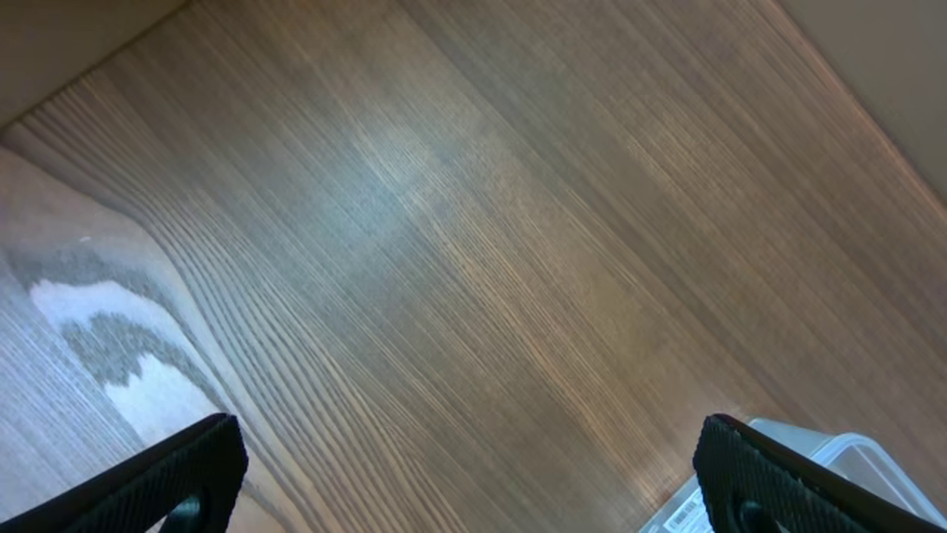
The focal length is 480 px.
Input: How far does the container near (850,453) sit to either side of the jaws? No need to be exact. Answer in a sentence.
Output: Seen from the wrist camera, the container near (850,453) is offset from the fingertips by 0.25 metres to the right.
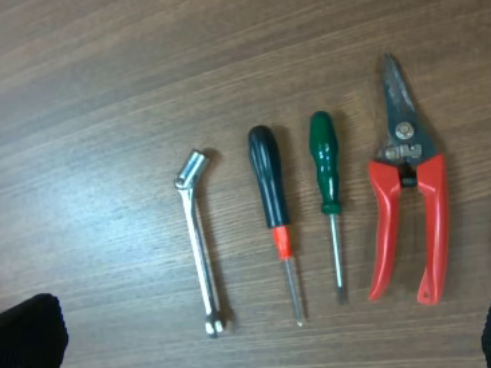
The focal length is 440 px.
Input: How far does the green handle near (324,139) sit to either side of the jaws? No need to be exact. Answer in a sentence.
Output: Seen from the wrist camera, the green handle near (324,139) is offset from the fingertips by 0.03 metres to the right.
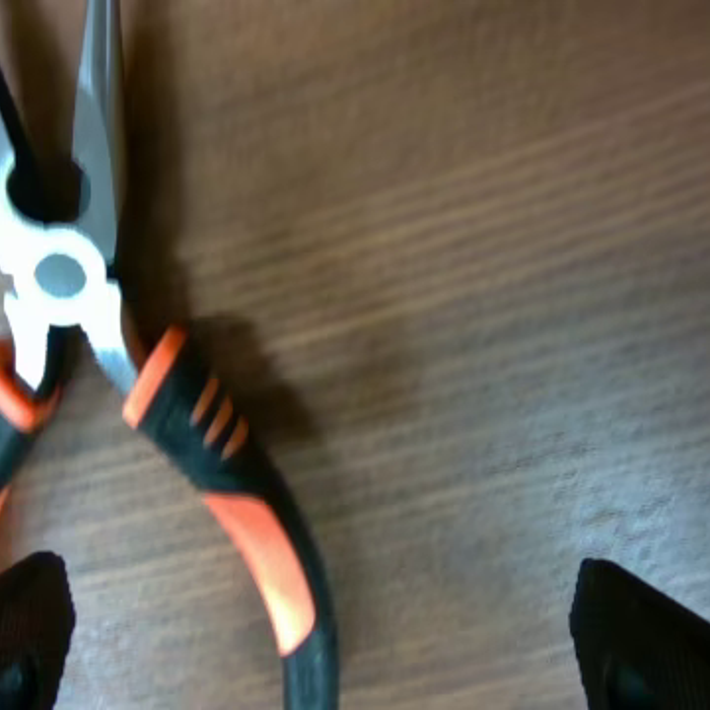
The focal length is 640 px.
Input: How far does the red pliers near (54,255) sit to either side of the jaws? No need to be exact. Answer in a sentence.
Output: Seen from the wrist camera, the red pliers near (54,255) is offset from the fingertips by 0.05 metres to the left.
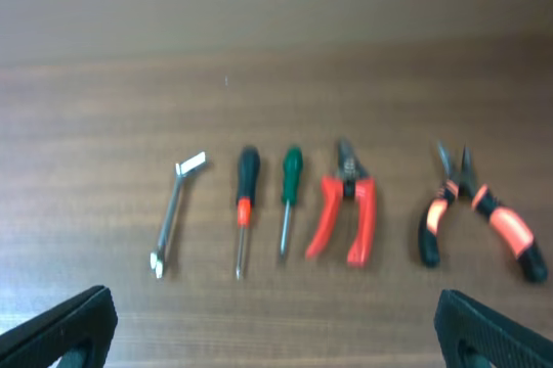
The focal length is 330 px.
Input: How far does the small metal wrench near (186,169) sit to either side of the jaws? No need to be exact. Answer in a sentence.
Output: Seen from the wrist camera, the small metal wrench near (186,169) is offset from the fingertips by 0.09 metres to the left.
